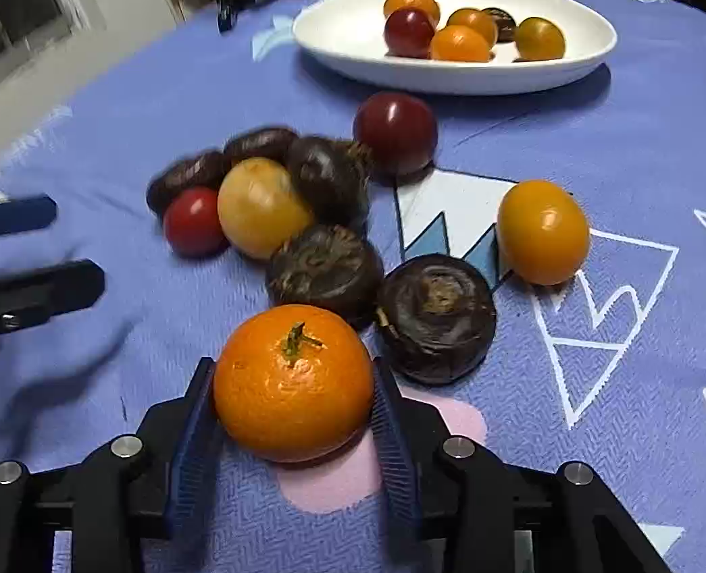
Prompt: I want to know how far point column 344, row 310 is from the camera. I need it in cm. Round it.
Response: About 13 cm.

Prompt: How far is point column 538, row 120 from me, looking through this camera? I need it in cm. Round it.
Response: About 21 cm.

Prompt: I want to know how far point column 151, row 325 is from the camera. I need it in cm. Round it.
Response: About 16 cm.

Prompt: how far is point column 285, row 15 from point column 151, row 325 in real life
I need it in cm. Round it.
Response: About 43 cm.

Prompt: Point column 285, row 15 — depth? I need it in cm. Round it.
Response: About 42 cm.

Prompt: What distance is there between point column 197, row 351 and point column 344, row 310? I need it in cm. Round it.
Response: About 6 cm.

